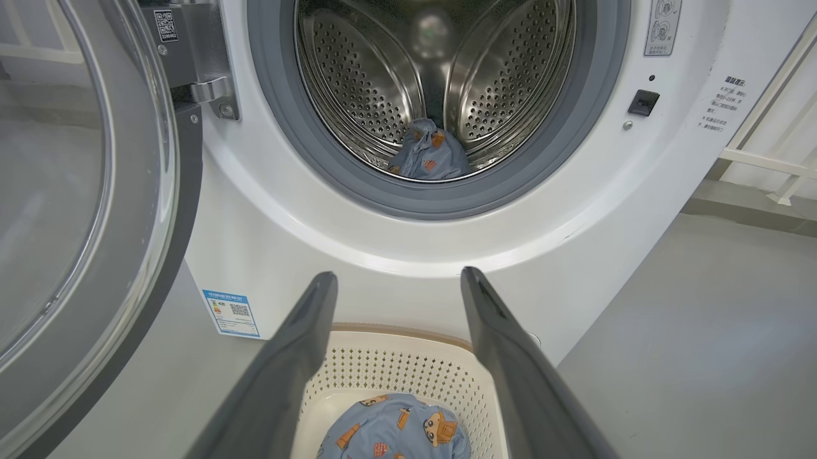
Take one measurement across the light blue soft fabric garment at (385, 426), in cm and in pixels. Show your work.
Physical size ≈ 18.4 cm
Endpoints: (332, 426), (461, 426)
Apparent size = 461 − 332 = 129 px
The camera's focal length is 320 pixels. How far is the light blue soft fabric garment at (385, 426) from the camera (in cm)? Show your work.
Depth = focal length × physical size / apparent size = 320 × 18.4 / 129 = 45.6 cm
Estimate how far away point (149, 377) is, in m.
0.494
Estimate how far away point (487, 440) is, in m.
0.389
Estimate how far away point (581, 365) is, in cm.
60.8
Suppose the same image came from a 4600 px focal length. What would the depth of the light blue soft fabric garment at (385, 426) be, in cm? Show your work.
Depth = focal length × physical size / apparent size = 4600 × 18.4 / 129 = 656.1 cm
